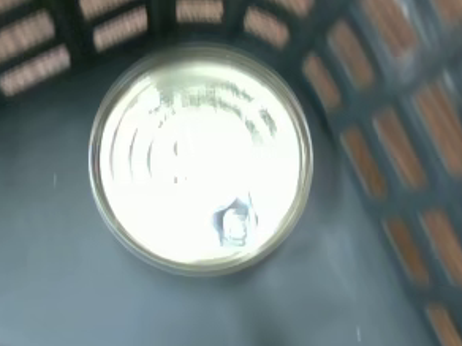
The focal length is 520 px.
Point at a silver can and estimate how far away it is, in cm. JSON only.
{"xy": [201, 146], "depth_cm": 19.8}
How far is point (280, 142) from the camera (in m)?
0.197
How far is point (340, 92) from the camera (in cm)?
17.7
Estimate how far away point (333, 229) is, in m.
0.206
